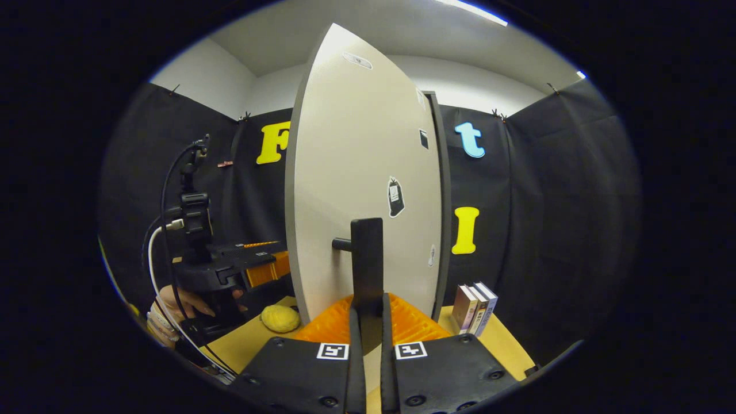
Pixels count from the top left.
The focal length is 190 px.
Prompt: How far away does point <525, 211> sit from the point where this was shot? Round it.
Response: 0.72 metres.

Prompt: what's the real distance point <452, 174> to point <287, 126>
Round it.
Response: 0.95 metres.

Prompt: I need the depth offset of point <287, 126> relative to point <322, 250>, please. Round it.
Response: 0.75 metres.

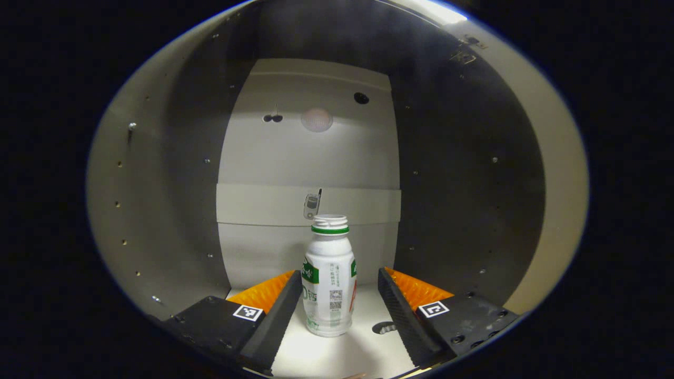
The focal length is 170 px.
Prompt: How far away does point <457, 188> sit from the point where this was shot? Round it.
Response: 0.20 metres.

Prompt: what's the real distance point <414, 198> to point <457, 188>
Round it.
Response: 0.10 metres.

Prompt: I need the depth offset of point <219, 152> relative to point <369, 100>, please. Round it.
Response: -0.08 metres.

